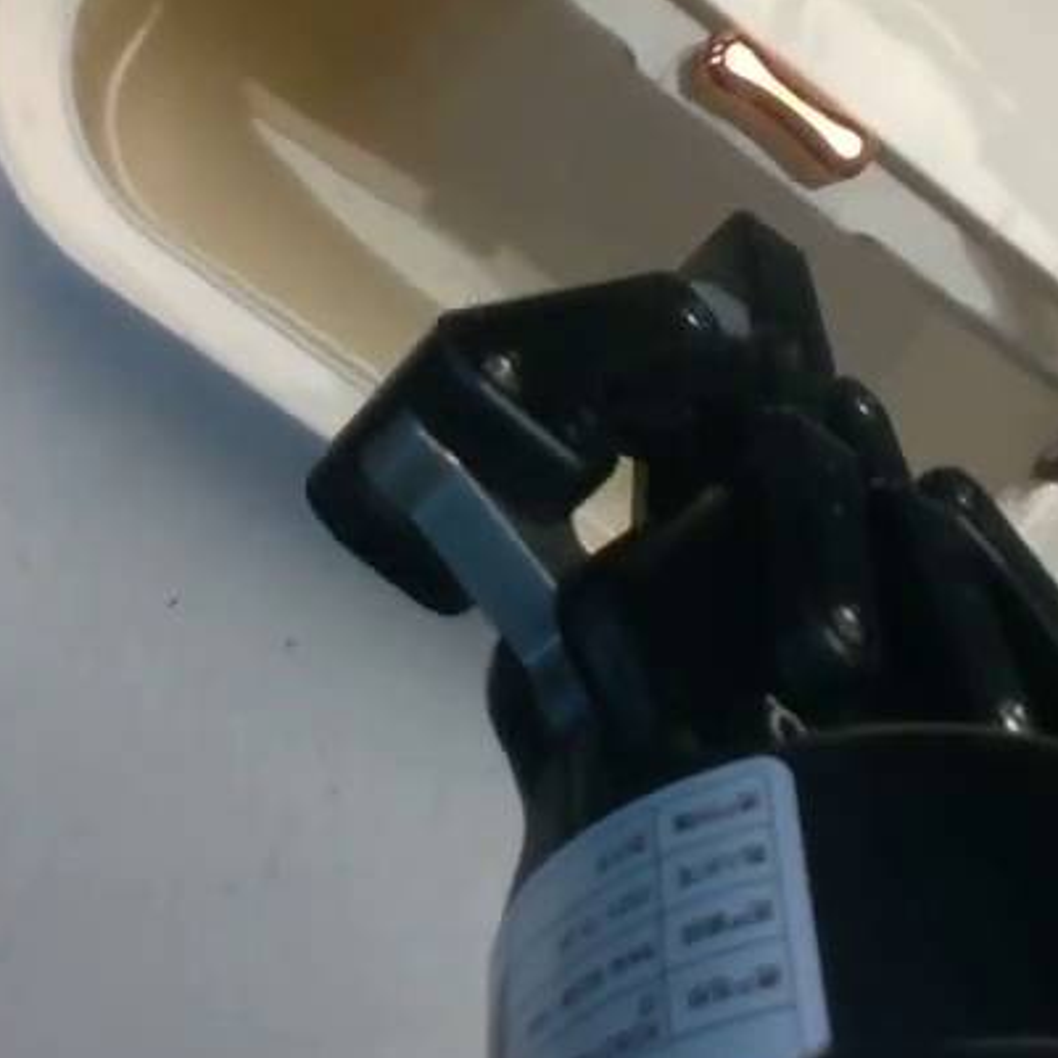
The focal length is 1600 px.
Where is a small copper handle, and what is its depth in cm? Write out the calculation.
Location: (737, 77)
Opposite edges: (699, 48), (856, 173)
Apparent size = sqrt((856 - 699)**2 + (173 - 48)**2) = 201 px
True size ~ 4.3 cm
Depth = focal length * true size / apparent size = 1600 * 4.3 / 201 = 34.2 cm
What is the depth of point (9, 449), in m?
0.568
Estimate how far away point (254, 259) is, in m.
0.573
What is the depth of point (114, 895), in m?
0.594
